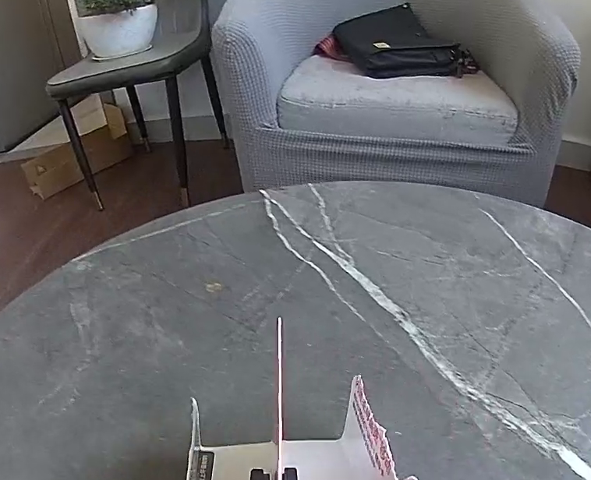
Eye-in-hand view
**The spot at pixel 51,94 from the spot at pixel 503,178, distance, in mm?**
1149

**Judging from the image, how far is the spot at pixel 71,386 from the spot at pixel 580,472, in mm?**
206

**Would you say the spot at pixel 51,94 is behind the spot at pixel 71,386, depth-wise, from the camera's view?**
Yes

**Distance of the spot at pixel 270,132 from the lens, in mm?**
963

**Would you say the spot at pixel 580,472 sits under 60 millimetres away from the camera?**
No

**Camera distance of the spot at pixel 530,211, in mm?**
268

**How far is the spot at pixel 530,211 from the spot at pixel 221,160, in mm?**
1379

